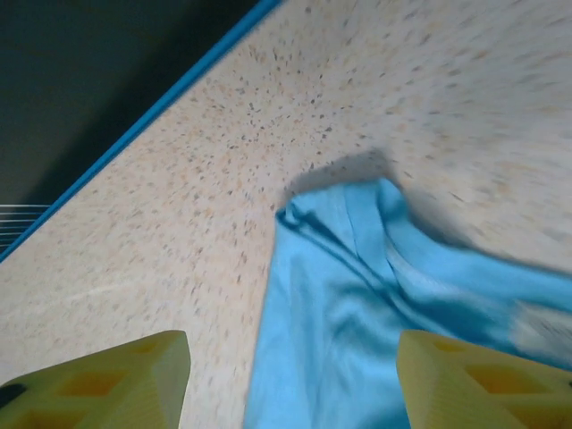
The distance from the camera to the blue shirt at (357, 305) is 17.2 centimetres.
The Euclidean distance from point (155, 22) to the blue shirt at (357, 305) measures 18.7 centimetres.
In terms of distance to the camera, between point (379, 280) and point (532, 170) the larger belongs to point (379, 280).
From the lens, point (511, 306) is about 13.8 centimetres away.
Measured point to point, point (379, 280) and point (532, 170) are 7.7 centimetres apart.
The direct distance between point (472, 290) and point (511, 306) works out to 1.5 centimetres.
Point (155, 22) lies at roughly 19.3 centimetres from the camera.
